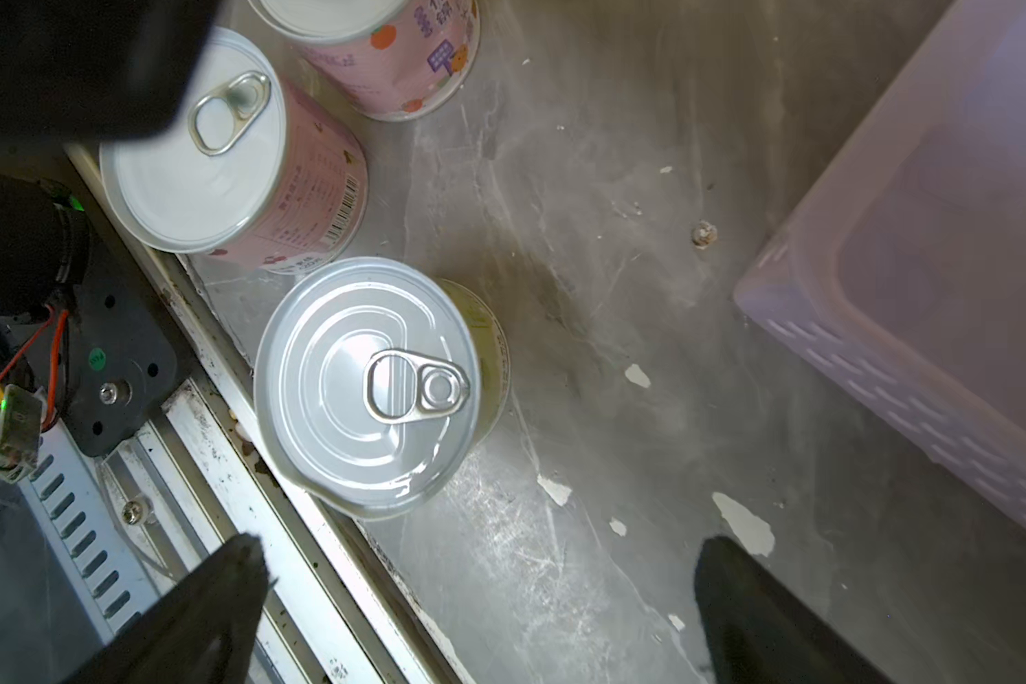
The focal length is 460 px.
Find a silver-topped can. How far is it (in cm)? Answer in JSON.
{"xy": [372, 394], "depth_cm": 14.3}
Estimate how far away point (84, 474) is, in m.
0.225
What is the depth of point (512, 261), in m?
0.197
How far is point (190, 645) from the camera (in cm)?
7.7
